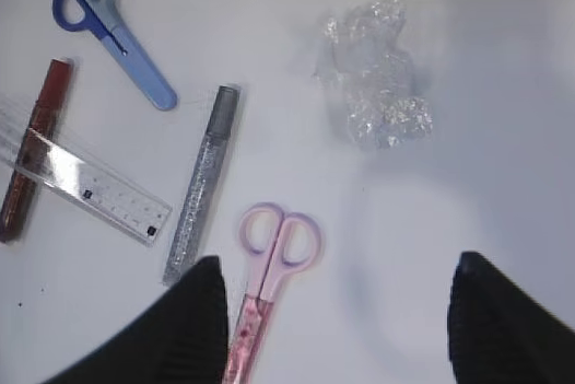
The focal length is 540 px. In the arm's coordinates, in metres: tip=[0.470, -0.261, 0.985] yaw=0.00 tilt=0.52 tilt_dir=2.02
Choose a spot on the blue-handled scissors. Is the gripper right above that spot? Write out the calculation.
Blue-handled scissors: at (103, 21)
Where the gripper would land: (412, 211)
Offset right in the picture ≈ -0.207 m
Offset up in the picture ≈ 0.128 m
Picture right, in the arm's axes = (cos(yaw), sin(yaw)) = (cos(0.00), sin(0.00)) = (1.000, 0.000)
Picture up, in the arm's axes = (-sin(yaw), cos(yaw)) = (0.000, 1.000)
Move = offset right · picture right + offset up · picture up = -0.207 · (1.000, 0.000) + 0.128 · (0.000, 1.000) = (-0.207, 0.128) m
Target = tip + move = (0.470, -0.261) + (-0.207, 0.128) = (0.263, -0.133) m
Length of the move = √((-0.207)² + 0.128²) = 0.243 m
Lined up (within 0.02 m)? 0.243 ≥ 0.02, so no
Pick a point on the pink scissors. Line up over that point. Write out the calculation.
Pink scissors: at (270, 265)
Where the gripper would land: (412, 211)
Offset right in the picture ≈ -0.086 m
Offset up in the picture ≈ -0.032 m
Picture right, in the arm's axes = (cos(yaw), sin(yaw)) = (cos(0.00), sin(0.00)) = (1.000, 0.000)
Picture up, in the arm's axes = (-sin(yaw), cos(yaw)) = (0.000, 1.000)
Move = offset right · picture right + offset up · picture up = -0.086 · (1.000, 0.000) + (-0.032) · (0.000, 1.000) = (-0.086, -0.032) m
Target = tip + move = (0.470, -0.261) + (-0.086, -0.032) = (0.384, -0.293) m
Length of the move = √((-0.086)² + (-0.032)²) = 0.092 m
Already lined up (within 0.02 m)? 0.092 ≥ 0.02, so no
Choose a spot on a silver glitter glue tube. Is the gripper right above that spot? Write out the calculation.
Silver glitter glue tube: at (212, 150)
Where the gripper would land: (412, 211)
Offset right in the picture ≈ -0.123 m
Offset up in the picture ≈ 0.039 m
Picture right, in the arm's axes = (cos(yaw), sin(yaw)) = (cos(0.00), sin(0.00)) = (1.000, 0.000)
Picture up, in the arm's axes = (-sin(yaw), cos(yaw)) = (0.000, 1.000)
Move = offset right · picture right + offset up · picture up = -0.123 · (1.000, 0.000) + 0.039 · (0.000, 1.000) = (-0.123, 0.039) m
Target = tip + move = (0.470, -0.261) + (-0.123, 0.039) = (0.347, -0.222) m
Length of the move = √((-0.123)² + 0.039²) = 0.129 m
Lined up (within 0.02 m)? 0.129 ≥ 0.02, so no
